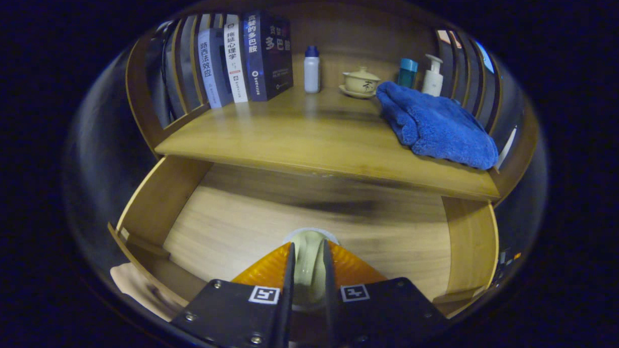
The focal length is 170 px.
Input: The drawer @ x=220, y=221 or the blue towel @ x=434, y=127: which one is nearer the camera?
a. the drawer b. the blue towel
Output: b
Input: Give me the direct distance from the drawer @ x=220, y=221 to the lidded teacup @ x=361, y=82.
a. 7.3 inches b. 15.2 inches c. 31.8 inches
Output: b
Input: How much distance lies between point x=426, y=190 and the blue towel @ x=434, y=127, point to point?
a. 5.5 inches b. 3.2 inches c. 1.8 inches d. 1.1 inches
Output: b
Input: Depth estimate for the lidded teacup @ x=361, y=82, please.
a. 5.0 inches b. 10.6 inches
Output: b
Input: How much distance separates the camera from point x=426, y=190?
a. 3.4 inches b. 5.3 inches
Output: b
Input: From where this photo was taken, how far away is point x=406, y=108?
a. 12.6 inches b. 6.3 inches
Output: b
